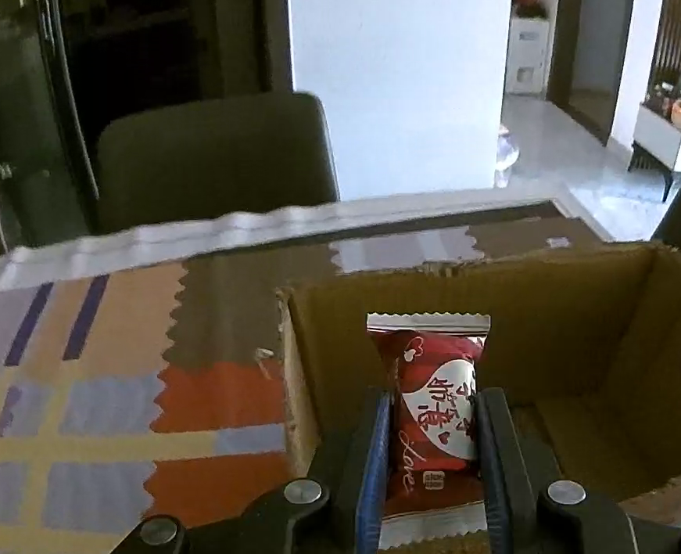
viewer distance to the red snack packet near [434, 414]:
0.11 m
viewer distance to the point at [103, 166]:
0.67 m
viewer distance to the point at [324, 85]:
1.24 m
viewer distance to the point at [643, 195]:
2.04 m
